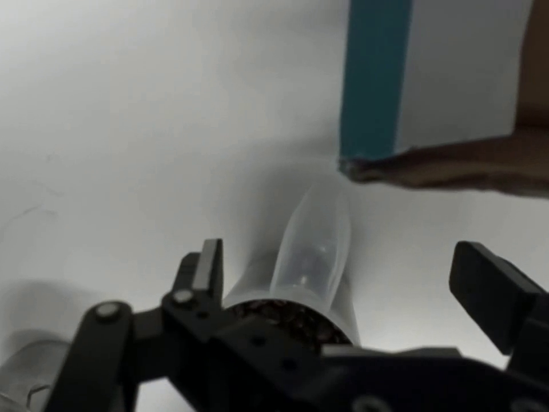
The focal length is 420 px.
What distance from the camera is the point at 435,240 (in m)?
0.255

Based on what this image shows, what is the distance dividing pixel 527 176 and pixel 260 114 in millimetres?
181

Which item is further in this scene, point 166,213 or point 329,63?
point 166,213

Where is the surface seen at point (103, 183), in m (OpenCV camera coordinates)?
(-0.114, -0.015, 0.273)

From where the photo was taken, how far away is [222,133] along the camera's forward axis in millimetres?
254

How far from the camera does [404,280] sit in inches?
10.42

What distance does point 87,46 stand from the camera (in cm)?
24.9

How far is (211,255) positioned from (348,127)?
0.239ft

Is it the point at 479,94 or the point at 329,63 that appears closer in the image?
the point at 479,94

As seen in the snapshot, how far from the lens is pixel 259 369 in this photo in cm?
8.4

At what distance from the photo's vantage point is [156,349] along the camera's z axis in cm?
11.1

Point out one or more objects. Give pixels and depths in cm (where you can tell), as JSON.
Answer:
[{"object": "clear handle", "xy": [311, 251]}, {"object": "turquoise cardboard box", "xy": [461, 75], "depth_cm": 7.8}]

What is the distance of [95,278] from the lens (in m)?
0.294

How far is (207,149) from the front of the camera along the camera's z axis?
0.258 m

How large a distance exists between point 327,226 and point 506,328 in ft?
0.456

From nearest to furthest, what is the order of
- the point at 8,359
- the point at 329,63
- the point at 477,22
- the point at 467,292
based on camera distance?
the point at 477,22 < the point at 467,292 < the point at 329,63 < the point at 8,359

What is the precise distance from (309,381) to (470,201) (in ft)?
0.657

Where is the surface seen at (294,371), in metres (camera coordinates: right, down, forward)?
(0.004, 0.033, 0.084)
